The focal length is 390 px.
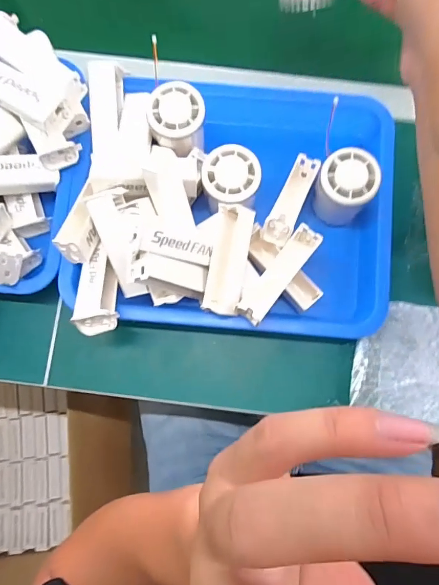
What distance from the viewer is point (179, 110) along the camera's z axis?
1.345 feet

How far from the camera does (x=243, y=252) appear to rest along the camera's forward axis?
0.382 meters

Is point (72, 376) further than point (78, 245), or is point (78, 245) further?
point (72, 376)

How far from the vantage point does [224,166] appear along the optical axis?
397mm

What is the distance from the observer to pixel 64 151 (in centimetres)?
41.0

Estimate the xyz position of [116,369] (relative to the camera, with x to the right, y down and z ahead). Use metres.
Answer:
(-0.110, 0.086, 0.415)

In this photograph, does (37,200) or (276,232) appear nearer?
(276,232)

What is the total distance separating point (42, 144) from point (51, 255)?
0.107 metres

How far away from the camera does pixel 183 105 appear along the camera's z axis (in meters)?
0.411

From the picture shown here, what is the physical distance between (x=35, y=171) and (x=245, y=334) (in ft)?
0.888

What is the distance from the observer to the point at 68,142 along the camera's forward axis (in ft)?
1.328

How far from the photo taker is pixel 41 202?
0.441 meters

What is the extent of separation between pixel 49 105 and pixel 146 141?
9.4cm

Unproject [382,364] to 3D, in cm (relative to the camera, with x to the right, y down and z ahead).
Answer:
(17.4, 7.9, 40.1)

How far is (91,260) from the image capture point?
397 millimetres

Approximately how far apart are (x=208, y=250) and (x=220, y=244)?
0.041 ft

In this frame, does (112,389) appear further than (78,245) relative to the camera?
Yes

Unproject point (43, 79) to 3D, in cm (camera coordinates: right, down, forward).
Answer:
(-16.3, -19.5, 39.2)

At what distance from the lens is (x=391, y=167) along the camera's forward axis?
1.382ft

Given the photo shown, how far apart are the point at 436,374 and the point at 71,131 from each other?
454mm

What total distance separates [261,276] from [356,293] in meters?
0.114
